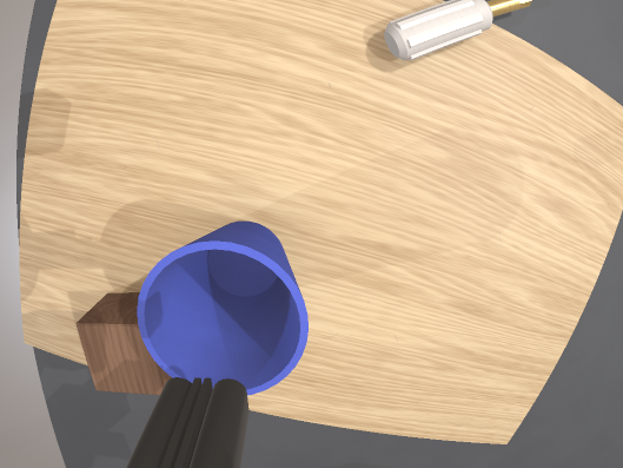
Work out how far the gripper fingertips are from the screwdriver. around 19.2 cm
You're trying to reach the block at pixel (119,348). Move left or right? left
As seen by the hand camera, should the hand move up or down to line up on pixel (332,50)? up
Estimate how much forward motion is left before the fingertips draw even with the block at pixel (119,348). around 7.9 cm
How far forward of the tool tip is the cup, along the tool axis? around 10.3 cm
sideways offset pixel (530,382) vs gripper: 20.4 cm to the right
